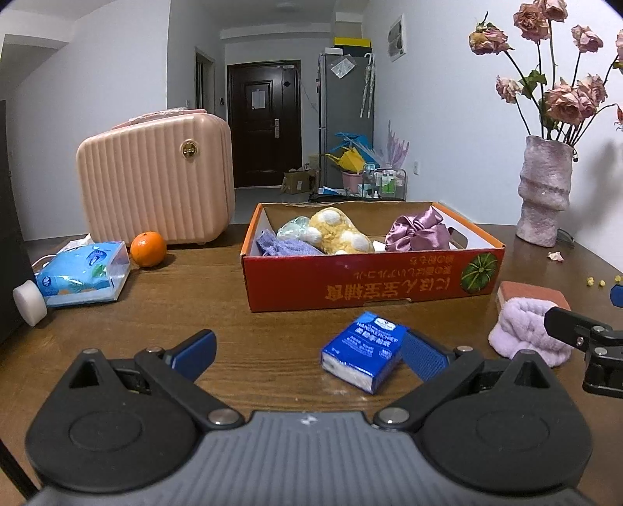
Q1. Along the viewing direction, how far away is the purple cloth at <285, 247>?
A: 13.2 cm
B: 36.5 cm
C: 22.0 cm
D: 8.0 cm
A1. B

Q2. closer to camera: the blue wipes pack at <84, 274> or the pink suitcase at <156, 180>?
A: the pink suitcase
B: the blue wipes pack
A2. B

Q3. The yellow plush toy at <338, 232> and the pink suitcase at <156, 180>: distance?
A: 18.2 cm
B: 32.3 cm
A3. B

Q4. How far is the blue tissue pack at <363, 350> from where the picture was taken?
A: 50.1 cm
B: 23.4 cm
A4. B

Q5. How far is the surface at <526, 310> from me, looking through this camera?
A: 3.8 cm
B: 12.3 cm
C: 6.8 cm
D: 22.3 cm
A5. D

